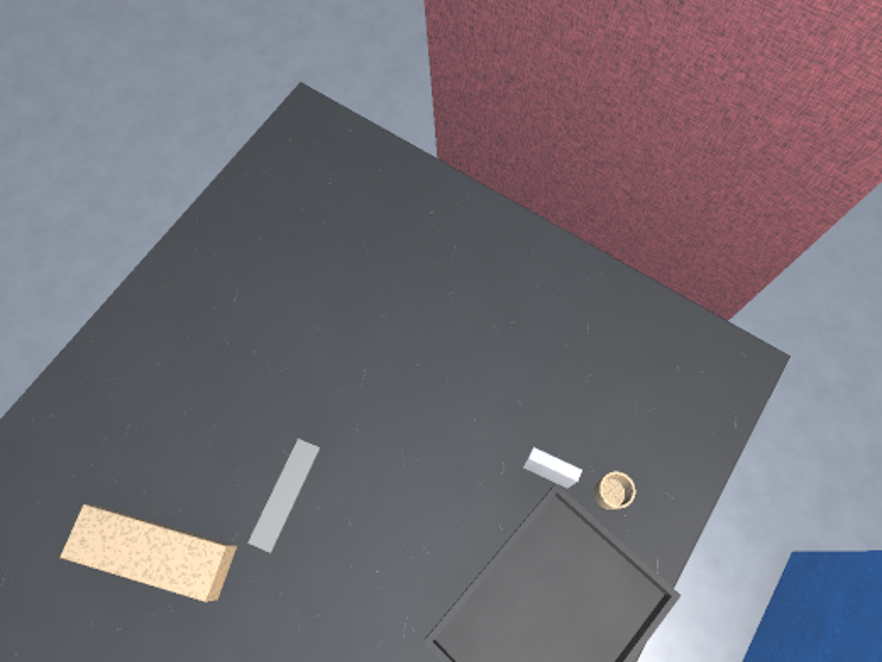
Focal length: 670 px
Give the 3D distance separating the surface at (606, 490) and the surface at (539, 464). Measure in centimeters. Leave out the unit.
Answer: 8.9
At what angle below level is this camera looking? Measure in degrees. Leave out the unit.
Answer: 71
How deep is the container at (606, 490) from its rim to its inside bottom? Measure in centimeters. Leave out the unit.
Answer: 3.1
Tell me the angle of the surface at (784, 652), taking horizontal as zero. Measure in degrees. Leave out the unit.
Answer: 90
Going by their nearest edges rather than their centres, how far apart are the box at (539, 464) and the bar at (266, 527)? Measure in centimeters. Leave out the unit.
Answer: 20.1
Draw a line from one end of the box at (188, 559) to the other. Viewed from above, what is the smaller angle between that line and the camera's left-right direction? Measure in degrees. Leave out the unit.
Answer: 16
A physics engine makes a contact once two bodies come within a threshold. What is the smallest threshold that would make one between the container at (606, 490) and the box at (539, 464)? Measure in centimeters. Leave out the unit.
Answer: 2.2
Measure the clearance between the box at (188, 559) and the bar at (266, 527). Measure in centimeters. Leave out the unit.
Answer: 1.1
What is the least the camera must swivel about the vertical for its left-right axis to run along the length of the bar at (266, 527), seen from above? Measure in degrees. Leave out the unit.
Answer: 68
